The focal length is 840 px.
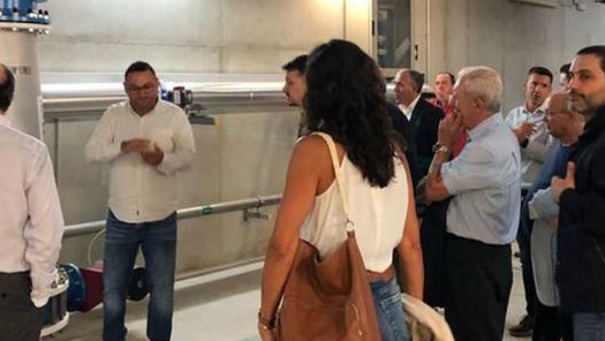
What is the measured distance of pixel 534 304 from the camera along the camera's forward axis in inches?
178

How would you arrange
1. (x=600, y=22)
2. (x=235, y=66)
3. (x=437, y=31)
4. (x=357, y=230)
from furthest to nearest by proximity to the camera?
(x=600, y=22), (x=437, y=31), (x=235, y=66), (x=357, y=230)

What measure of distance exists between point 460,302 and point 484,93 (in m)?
0.72

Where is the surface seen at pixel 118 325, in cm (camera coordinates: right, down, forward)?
(-93, 78, 423)

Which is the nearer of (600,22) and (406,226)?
(406,226)

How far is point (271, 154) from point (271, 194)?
34 cm

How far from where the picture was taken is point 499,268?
285cm

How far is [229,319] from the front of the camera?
524 cm

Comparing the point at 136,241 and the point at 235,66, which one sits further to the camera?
the point at 235,66

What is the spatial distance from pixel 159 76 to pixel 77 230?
1262 millimetres

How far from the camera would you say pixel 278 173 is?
7.18 metres

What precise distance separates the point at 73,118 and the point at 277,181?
2.20 m

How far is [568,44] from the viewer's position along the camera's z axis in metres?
10.8

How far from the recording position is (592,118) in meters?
2.47

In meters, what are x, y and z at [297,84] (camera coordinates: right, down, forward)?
(-0.02, -0.32, 3.16)

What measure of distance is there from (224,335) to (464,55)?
206 inches

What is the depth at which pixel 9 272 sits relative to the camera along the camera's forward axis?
8.26 ft

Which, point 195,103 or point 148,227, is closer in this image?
point 148,227

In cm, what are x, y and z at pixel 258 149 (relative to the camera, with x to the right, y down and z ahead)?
(-37, -18, 699)

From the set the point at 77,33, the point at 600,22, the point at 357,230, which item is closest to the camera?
the point at 357,230

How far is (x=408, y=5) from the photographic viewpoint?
330 inches

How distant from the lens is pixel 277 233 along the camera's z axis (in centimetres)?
195

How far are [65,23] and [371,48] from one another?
3.29 m
